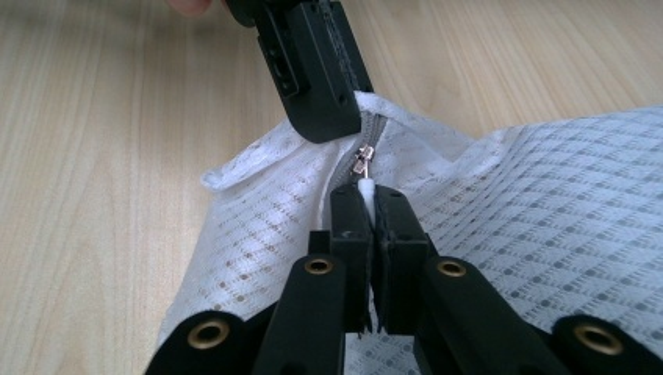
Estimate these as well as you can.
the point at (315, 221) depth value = 99 millimetres.
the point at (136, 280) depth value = 137 millimetres.
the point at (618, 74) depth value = 218 millimetres.
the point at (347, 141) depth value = 98 millimetres.
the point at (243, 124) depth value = 176 millimetres.
